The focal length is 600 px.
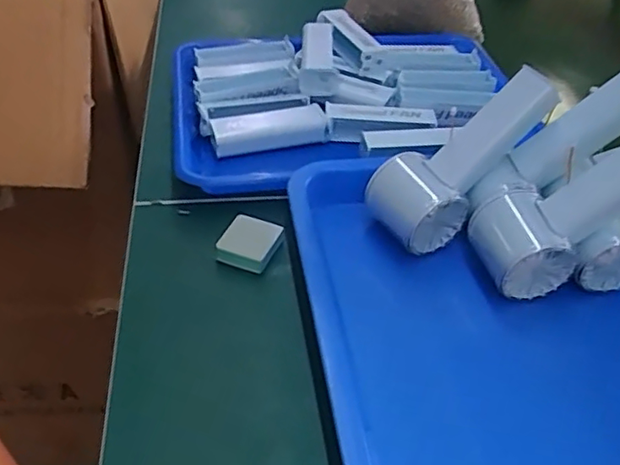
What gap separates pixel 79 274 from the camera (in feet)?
2.502

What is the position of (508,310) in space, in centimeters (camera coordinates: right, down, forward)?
(14.0, 5.5, 42.1)

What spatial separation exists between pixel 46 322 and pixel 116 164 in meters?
0.290

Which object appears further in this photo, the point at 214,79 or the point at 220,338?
the point at 214,79

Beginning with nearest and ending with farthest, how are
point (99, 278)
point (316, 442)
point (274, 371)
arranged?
point (316, 442) < point (274, 371) < point (99, 278)

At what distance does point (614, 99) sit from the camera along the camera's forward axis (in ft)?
1.392

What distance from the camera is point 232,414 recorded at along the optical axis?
1.140ft

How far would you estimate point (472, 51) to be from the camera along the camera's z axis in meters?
0.627

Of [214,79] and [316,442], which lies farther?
[214,79]

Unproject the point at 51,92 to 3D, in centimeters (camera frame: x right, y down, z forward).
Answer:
(-23.1, -12.5, 53.3)

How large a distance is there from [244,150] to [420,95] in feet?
0.592

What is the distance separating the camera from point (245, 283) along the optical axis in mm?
426

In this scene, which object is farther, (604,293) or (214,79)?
(214,79)

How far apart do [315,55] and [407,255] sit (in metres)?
0.289

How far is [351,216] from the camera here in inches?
18.64

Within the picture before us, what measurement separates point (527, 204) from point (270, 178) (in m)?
0.192

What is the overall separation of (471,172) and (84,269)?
52.1 centimetres

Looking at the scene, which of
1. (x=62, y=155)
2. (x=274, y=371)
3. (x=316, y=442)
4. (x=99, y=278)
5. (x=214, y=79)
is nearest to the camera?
(x=316, y=442)

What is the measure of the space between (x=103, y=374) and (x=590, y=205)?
0.723 meters

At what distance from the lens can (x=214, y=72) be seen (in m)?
0.598

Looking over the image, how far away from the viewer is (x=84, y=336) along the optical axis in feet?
2.697

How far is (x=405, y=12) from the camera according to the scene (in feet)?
2.337

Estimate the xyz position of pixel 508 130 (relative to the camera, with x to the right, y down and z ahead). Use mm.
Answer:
(141, -72, 424)
